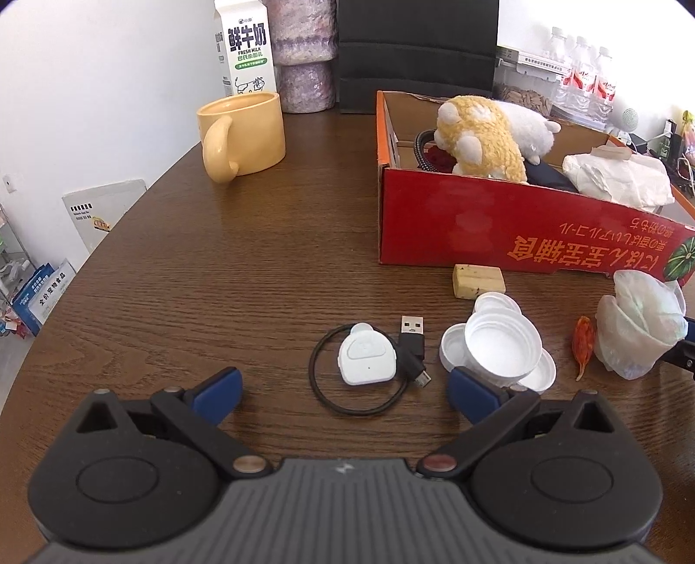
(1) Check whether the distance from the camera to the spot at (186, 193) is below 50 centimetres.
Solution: Yes
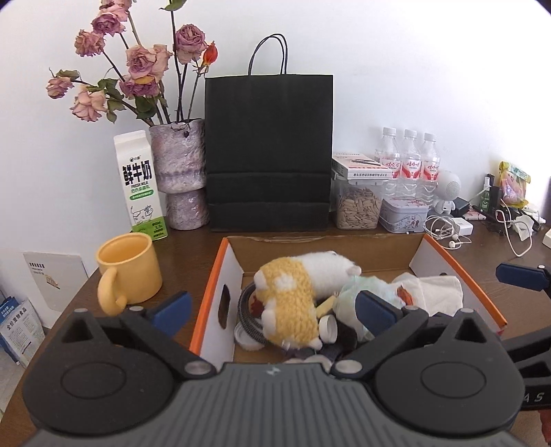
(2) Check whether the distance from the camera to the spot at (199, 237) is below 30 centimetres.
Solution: No
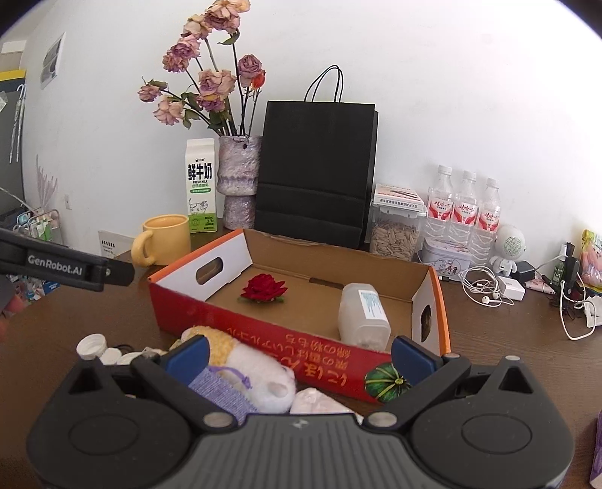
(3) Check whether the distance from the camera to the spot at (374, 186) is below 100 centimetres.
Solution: Yes
